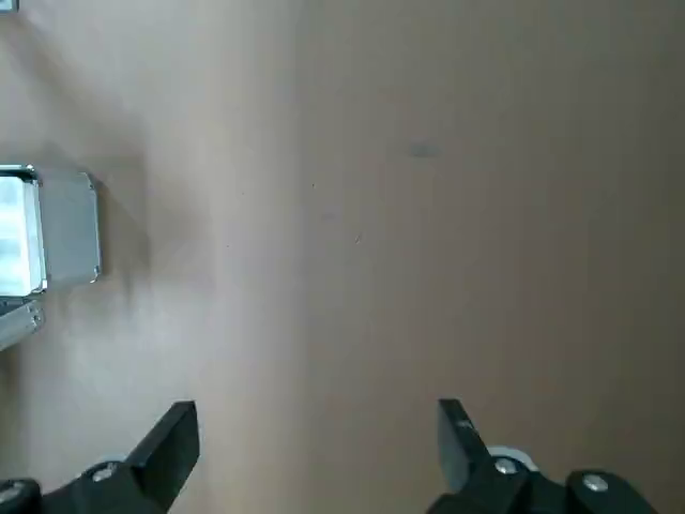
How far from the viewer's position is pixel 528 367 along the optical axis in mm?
610

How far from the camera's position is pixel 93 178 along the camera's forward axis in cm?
61.9

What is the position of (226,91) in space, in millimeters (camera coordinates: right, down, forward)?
(-169, -241, 593)

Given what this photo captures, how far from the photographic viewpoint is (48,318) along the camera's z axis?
2.120 ft

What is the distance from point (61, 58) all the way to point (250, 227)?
37.2cm

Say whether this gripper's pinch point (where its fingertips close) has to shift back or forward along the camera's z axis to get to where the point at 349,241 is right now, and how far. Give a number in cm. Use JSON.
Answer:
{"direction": "forward", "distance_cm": 45.0}

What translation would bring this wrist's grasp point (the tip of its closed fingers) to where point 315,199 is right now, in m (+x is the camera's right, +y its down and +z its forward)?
(-0.033, -0.140, 0.446)

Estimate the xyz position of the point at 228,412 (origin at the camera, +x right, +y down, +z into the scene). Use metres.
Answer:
(-0.180, 0.241, 0.645)

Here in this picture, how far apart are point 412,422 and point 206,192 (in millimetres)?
465

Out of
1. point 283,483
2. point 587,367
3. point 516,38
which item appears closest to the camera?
point 516,38

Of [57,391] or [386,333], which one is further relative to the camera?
[57,391]

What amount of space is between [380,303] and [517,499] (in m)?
0.528

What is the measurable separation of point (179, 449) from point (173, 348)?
0.563 m

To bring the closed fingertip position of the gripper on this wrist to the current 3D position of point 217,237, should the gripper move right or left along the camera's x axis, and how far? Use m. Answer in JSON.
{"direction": "left", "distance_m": 0.179}

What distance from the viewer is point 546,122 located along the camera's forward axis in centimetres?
57.2

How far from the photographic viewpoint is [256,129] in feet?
1.956

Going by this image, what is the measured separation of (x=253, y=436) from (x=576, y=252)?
0.558 meters

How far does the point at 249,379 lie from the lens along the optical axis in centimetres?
63.7

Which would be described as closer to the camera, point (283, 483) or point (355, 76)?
point (355, 76)

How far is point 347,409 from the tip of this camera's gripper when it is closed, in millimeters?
509

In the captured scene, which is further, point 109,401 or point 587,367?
point 109,401

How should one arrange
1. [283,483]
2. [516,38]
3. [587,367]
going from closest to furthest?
1. [516,38]
2. [587,367]
3. [283,483]

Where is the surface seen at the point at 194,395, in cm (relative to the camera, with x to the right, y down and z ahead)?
(-23.4, 21.4, 64.6)

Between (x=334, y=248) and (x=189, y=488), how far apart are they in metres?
0.455

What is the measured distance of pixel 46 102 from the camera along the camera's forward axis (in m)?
0.611

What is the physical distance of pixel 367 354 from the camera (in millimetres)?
622

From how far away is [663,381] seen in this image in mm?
599
